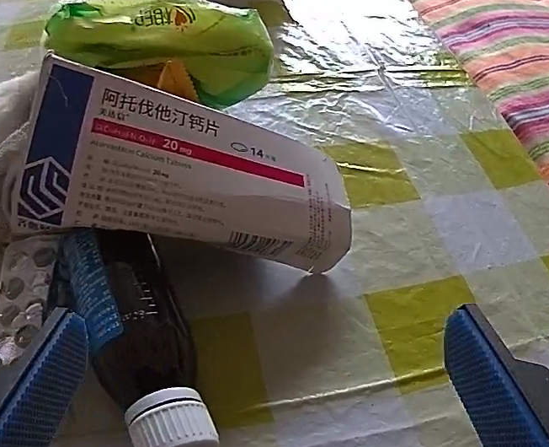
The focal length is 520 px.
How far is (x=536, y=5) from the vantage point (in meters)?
0.517

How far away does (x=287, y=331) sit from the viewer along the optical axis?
0.776 feet

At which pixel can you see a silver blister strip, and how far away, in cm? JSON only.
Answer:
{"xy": [17, 295], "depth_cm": 21.8}

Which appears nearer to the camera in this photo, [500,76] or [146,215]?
[146,215]

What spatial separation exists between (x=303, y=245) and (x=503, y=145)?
0.192 metres

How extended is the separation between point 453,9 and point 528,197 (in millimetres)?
302

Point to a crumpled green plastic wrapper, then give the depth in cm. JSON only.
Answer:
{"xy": [164, 34], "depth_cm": 26.0}

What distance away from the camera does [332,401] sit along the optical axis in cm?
21.4

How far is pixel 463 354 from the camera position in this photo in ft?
0.353

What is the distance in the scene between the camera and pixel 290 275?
259 millimetres

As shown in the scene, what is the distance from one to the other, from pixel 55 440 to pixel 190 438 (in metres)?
0.070

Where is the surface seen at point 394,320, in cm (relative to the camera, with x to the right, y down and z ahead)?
(5.8, 4.7, 24.4)

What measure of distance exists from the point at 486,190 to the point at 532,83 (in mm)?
180

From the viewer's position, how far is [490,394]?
0.305ft

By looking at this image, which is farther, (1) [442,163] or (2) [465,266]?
(1) [442,163]

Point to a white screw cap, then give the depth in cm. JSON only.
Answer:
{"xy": [173, 433], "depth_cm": 16.5}

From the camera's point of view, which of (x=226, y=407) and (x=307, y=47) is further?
(x=307, y=47)

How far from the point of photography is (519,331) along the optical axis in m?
0.239

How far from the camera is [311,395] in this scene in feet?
0.707

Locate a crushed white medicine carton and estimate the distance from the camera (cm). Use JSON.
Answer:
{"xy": [168, 169], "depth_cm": 21.5}

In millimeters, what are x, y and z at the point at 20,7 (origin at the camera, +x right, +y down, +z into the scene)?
(-260, -216, 450)
